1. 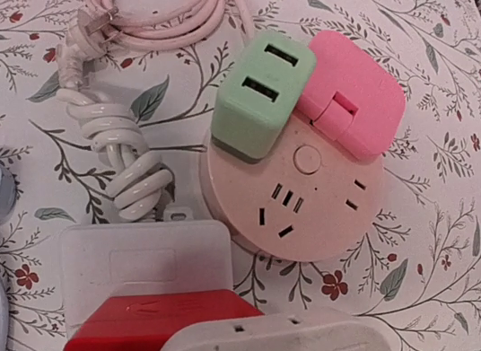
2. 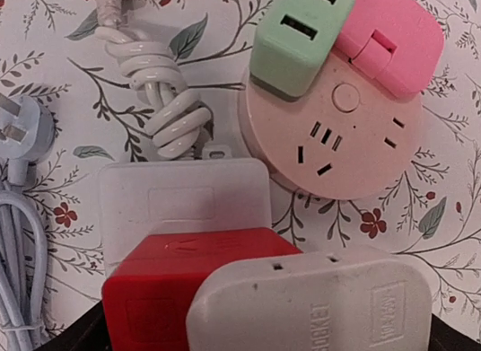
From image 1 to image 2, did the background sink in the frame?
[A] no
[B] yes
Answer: A
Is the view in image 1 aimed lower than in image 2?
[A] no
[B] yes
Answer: A
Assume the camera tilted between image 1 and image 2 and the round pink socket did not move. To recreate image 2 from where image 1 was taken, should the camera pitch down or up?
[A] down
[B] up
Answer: A
